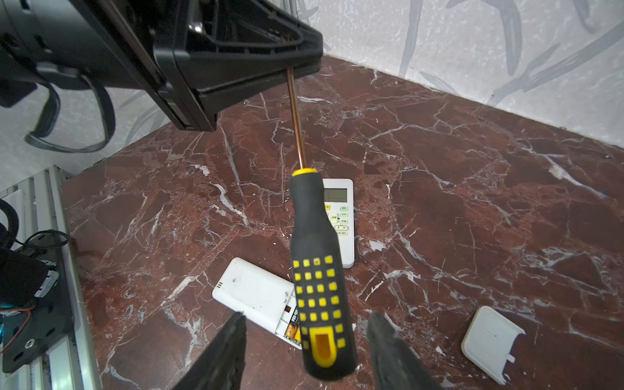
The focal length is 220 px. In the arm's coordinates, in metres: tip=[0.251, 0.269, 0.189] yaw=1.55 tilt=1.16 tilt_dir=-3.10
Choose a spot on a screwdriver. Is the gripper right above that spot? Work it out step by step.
Screwdriver: at (328, 342)
Spot straight below the gripper: (301, 322)
Gap right in the picture ≈ 0.011 m
Gap up in the picture ≈ -0.008 m
Picture right, in the arm's axes = (cos(yaw), sin(yaw)) = (cos(1.55), sin(1.55)) = (0.021, 1.000)
Picture up, in the arm's axes = (-sin(yaw), cos(yaw)) = (-1.000, 0.021)
Move = gap right * picture right + gap up * picture up = 0.011 * (0.021, 1.000) + (-0.008) * (-1.000, 0.021) = (0.008, 0.011) m
Goal = tip + move = (0.251, 0.269) + (0.008, 0.011) = (0.259, 0.280) m
Length of the move = sqrt(0.008^2 + 0.011^2) = 0.014 m
Lined up (within 0.02 m)? 0.014 < 0.02, so yes
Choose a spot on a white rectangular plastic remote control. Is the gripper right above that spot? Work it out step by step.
White rectangular plastic remote control: at (339, 187)
Spot straight below the gripper: (301, 322)
Gap right in the picture ≈ 0.036 m
Gap up in the picture ≈ 0.205 m
Picture right, in the arm's axes = (cos(yaw), sin(yaw)) = (cos(1.55), sin(1.55)) = (0.021, 1.000)
Picture up, in the arm's axes = (-sin(yaw), cos(yaw)) = (-1.000, 0.021)
Move = gap right * picture right + gap up * picture up = 0.036 * (0.021, 1.000) + 0.205 * (-1.000, 0.021) = (-0.204, 0.040) m
Goal = tip + move = (0.251, 0.269) + (-0.204, 0.040) = (0.047, 0.309) m
Length of the move = sqrt((-0.204)^2 + 0.040^2) = 0.208 m
Lined up (within 0.02 m)? 0.208 >= 0.02, so no
